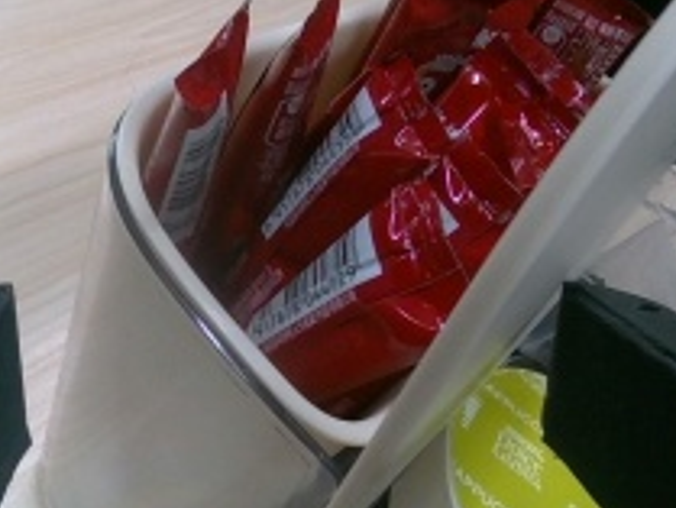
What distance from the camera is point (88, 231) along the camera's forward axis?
271 mm

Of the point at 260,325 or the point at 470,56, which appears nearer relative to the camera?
the point at 260,325

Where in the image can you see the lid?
(599,195)

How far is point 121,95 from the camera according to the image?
13.05 inches

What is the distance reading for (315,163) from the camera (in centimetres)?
13.7

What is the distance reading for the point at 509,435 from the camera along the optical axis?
138mm

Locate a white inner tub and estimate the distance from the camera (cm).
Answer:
(179, 376), 11.4 cm

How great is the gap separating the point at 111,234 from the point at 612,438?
7.8cm

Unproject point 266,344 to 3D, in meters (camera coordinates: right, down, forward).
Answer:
(-0.013, 0.016, 0.125)

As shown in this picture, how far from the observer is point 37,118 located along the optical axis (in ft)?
0.974

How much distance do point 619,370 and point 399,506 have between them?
0.236 feet

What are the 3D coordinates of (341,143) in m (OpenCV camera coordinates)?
(0.000, -0.020, 0.132)

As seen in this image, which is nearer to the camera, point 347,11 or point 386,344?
point 386,344

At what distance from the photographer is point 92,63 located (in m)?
0.337

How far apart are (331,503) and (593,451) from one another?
0.034 m

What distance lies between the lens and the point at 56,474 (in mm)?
179

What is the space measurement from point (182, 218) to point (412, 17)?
78 millimetres

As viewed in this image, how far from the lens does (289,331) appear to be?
0.121 meters

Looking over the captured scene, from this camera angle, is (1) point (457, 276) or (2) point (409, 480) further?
(2) point (409, 480)
